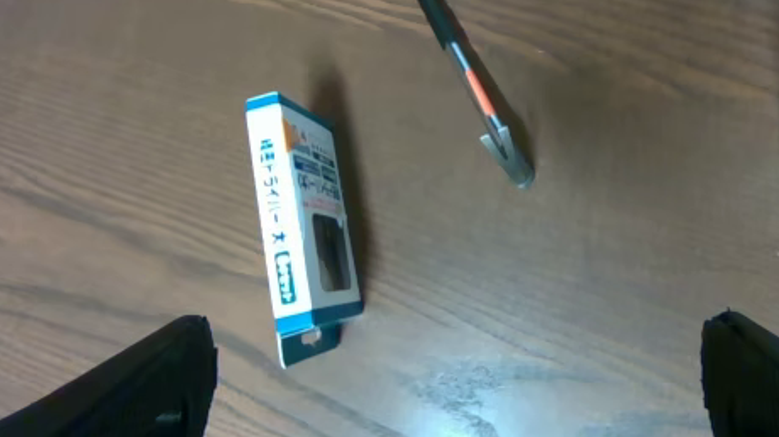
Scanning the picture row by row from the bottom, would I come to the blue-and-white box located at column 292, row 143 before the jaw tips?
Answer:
No.
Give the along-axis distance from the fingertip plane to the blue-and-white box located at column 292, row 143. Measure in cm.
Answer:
Around 21.0 centimeters to go.
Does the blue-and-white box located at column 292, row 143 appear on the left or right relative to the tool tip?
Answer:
Left.
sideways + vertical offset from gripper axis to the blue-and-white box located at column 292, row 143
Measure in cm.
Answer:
You'd move 10.3 centimeters left and 6.3 centimeters down.
